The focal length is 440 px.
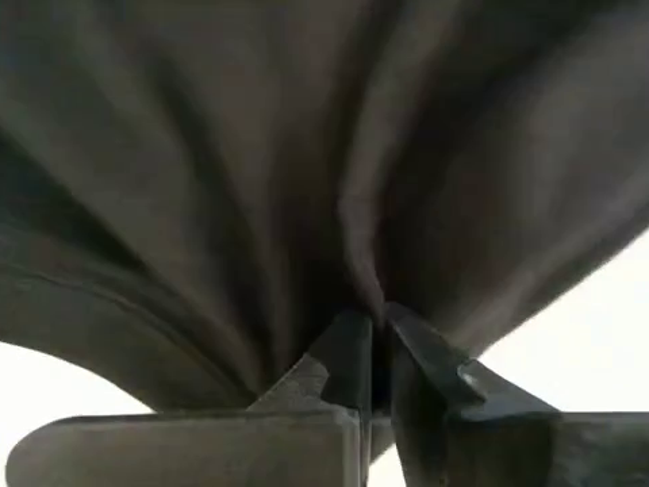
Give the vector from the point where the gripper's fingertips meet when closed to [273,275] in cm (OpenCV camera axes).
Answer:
(-2.6, -1.2, 0.9)

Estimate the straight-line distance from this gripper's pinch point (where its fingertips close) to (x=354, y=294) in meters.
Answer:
0.013

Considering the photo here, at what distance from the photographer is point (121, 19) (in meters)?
0.088

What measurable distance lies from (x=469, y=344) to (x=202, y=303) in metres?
0.082

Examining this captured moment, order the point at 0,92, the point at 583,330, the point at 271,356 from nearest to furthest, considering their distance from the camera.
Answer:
the point at 0,92 < the point at 271,356 < the point at 583,330

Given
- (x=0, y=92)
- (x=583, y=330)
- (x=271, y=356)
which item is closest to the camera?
(x=0, y=92)

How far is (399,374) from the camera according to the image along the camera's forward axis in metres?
0.080

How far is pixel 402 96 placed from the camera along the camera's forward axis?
0.107 meters

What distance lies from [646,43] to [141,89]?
127mm

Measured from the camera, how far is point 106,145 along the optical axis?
9.8 centimetres

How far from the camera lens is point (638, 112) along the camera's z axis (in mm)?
121

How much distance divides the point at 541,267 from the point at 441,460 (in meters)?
0.093

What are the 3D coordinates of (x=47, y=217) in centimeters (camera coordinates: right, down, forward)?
(-6.3, -0.6, 10.1)

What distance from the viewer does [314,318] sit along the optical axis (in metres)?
0.122

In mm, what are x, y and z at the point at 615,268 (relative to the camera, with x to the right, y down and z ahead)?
(109, 9, 160)

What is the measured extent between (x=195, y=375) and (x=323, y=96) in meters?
0.082

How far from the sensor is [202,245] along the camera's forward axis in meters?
0.111

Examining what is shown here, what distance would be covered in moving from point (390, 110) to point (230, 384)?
87 millimetres

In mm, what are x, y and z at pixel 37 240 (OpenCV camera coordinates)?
(-66, -1, 102)

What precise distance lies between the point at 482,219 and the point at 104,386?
0.119 m

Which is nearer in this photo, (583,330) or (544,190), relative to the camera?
(544,190)

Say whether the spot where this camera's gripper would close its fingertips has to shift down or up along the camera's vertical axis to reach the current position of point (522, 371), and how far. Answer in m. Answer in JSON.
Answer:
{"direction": "down", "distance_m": 0.032}

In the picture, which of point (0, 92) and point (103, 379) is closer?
point (0, 92)

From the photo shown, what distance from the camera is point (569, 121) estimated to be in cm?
11.7

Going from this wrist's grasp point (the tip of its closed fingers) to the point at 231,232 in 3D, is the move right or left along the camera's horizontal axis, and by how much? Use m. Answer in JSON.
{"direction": "left", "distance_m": 0.036}

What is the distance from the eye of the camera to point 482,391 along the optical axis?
0.062 metres
